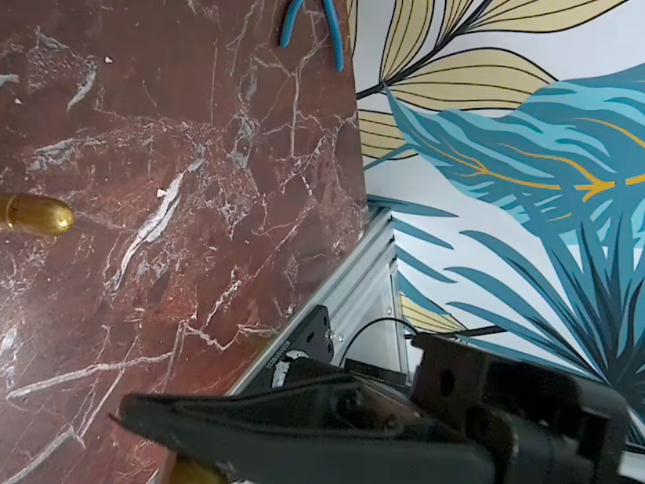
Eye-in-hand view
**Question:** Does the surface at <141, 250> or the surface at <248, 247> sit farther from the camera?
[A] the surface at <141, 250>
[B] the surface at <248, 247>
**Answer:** B

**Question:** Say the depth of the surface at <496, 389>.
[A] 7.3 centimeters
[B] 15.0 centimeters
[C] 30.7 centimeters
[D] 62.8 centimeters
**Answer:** B

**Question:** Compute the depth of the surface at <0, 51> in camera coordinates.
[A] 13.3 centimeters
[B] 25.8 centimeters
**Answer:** B

